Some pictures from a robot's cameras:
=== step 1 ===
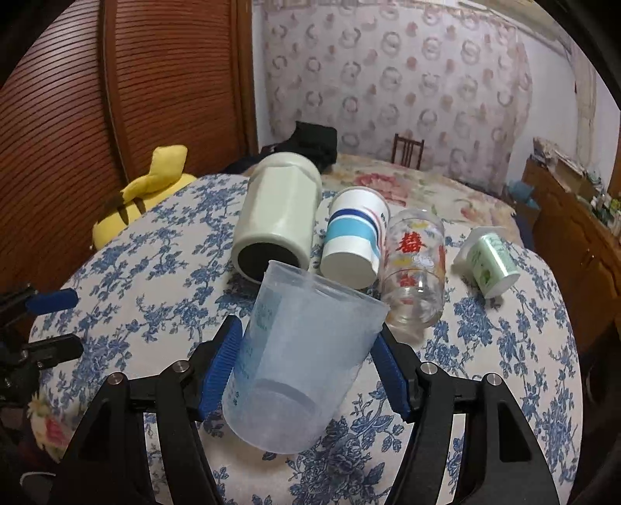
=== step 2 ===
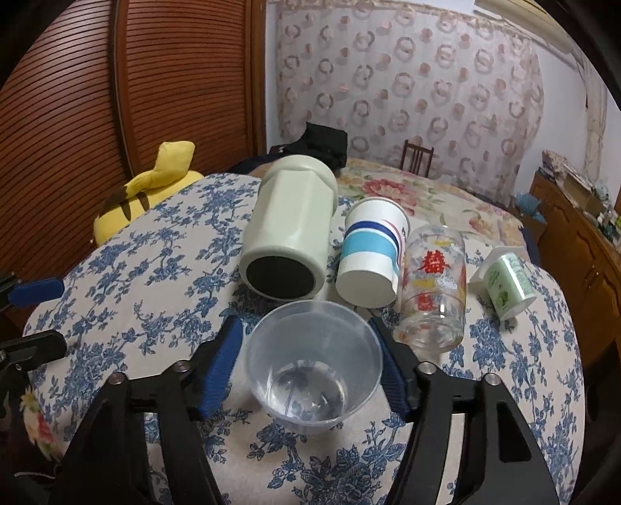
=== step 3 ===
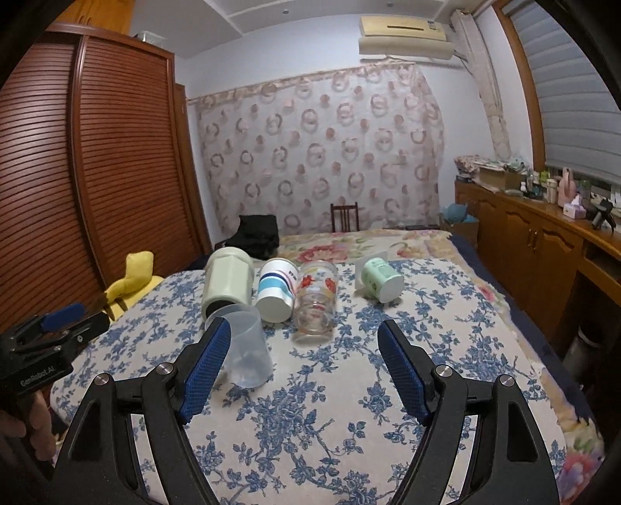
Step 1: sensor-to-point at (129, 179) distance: 65.6 centimeters
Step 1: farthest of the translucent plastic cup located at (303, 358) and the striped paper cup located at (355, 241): the striped paper cup
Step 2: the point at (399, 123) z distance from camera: 158.6 centimeters
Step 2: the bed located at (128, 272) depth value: 22.8 centimeters
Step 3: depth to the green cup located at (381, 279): 33.0 centimeters
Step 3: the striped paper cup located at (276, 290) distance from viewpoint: 32.8 centimeters
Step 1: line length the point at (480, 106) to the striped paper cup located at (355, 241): 200.4 centimeters
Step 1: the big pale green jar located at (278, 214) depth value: 19.5 centimeters
